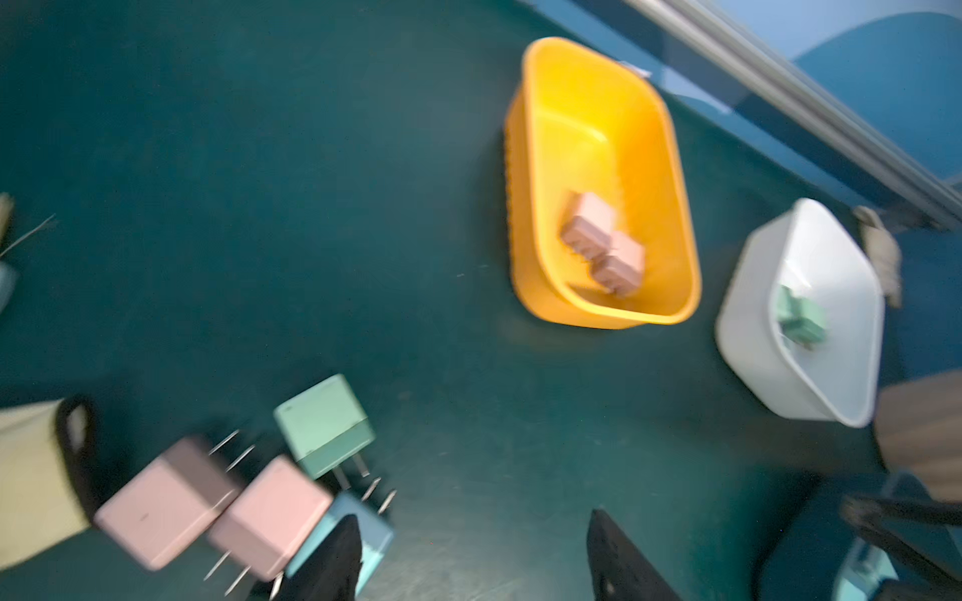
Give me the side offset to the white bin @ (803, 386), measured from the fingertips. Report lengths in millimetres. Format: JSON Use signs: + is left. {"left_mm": -320}
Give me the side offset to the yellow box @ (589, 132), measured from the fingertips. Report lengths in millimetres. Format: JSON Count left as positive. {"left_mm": -126}
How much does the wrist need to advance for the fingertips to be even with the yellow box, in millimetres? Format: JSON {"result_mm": 356}
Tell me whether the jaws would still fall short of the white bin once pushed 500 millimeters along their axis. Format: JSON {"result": false}
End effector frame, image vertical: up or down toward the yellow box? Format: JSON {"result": "up"}
